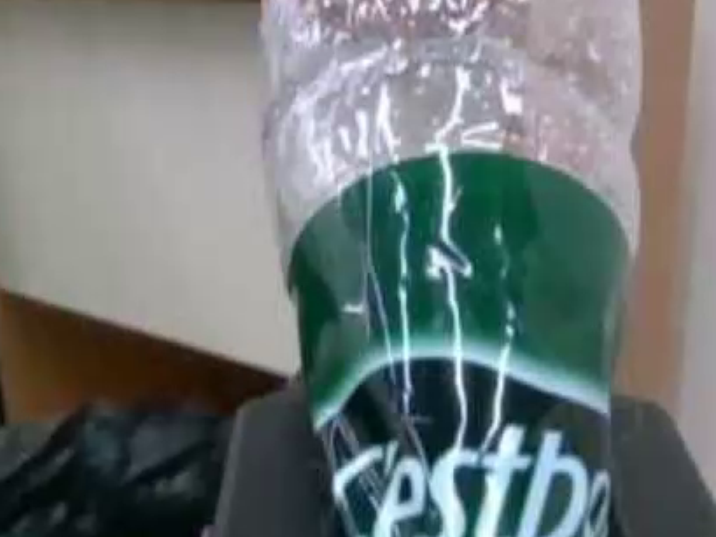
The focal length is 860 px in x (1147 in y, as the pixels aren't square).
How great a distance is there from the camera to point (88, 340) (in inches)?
25.26

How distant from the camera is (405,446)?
0.315ft

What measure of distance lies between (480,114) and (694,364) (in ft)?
2.298

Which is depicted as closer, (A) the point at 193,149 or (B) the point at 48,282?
(A) the point at 193,149

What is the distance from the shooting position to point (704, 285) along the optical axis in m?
0.724

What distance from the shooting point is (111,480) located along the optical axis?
0.210 meters

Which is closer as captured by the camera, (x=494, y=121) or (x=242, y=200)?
(x=494, y=121)

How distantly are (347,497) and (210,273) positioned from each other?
381 millimetres

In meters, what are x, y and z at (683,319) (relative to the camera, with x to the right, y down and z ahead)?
(0.284, 0.034, 0.739)

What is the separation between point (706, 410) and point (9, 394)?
0.576 m

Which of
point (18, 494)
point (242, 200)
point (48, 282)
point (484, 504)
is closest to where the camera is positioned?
point (484, 504)

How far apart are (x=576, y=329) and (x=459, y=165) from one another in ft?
0.067

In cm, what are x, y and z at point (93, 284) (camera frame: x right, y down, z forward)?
(-16.3, 0.8, 52.7)

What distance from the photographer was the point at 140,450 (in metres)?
0.214

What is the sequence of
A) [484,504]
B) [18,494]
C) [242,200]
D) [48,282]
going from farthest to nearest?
[48,282]
[242,200]
[18,494]
[484,504]

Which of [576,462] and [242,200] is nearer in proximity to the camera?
[576,462]

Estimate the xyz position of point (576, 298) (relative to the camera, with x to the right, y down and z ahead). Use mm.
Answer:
(27, 3, 103)

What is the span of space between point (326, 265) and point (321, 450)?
0.058 ft

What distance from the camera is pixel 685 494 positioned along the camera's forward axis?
0.105 m

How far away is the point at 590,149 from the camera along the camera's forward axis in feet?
0.359

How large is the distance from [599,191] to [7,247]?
1.699 ft

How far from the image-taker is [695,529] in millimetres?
99

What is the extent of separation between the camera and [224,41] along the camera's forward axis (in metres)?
0.418
